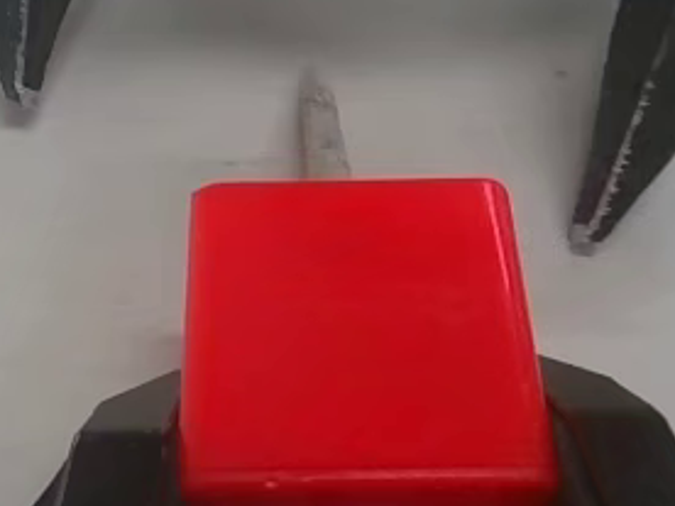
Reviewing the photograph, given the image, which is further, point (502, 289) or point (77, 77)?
point (77, 77)

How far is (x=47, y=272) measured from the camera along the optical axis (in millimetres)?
118

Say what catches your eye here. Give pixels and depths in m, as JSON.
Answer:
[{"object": "red block", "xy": [363, 345], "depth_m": 0.079}]

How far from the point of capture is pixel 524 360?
0.08 m

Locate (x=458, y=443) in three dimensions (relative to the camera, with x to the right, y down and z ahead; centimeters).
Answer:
(0.9, 1.5, 7.4)

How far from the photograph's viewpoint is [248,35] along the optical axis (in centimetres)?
14.6

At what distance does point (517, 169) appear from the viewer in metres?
0.14

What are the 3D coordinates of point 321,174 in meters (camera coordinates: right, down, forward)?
(-0.002, -0.010, 0.129)

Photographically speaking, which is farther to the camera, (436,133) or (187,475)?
(436,133)

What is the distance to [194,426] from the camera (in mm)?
75

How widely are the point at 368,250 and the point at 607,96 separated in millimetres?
52

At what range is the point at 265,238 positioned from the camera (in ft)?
0.28

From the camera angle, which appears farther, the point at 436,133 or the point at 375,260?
the point at 436,133

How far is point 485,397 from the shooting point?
7.6 cm

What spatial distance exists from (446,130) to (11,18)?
0.200 ft

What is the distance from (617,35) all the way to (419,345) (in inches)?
2.45

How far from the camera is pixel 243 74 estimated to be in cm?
14.1

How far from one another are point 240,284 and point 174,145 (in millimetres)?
55
